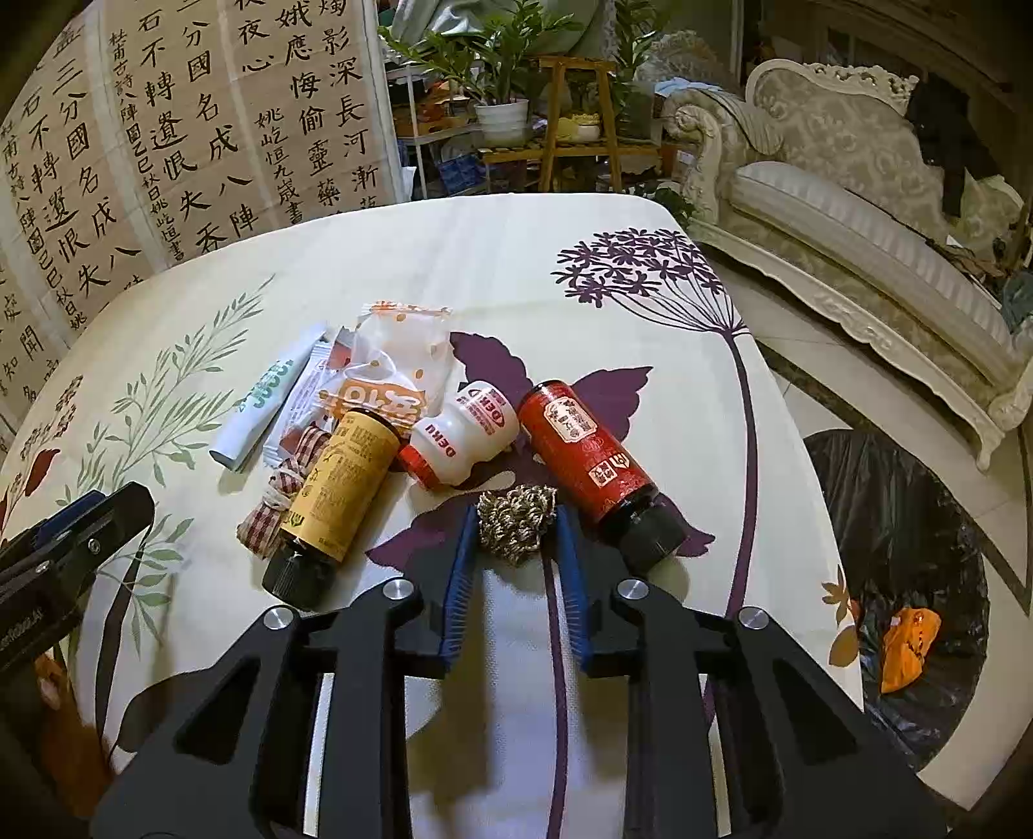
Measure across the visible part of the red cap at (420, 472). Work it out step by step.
Actual size ≈ 1.8 cm
Opposite edges: (401, 448), (435, 489)
Size in the image = √((435 - 401)² + (489 - 448)²) = 53 px
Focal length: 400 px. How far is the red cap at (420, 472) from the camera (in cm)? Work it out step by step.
Depth = focal length × actual size / size in the image = 400 × 1.8 / 53 = 13.6 cm
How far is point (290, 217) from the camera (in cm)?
75.0
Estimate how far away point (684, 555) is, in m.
0.116
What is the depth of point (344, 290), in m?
0.235
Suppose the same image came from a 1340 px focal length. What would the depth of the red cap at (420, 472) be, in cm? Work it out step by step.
Depth = focal length × actual size / size in the image = 1340 × 1.8 / 53 = 45.5 cm
